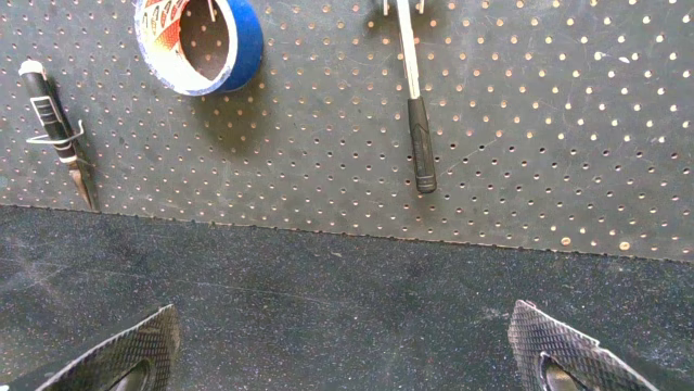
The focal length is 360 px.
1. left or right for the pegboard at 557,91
right
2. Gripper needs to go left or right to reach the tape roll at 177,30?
left
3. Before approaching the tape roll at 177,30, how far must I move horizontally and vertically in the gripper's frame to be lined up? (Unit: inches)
left 6.1, then up 2.2
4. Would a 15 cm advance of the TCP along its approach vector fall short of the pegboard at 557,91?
Yes
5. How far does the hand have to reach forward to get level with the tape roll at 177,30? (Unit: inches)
10.7
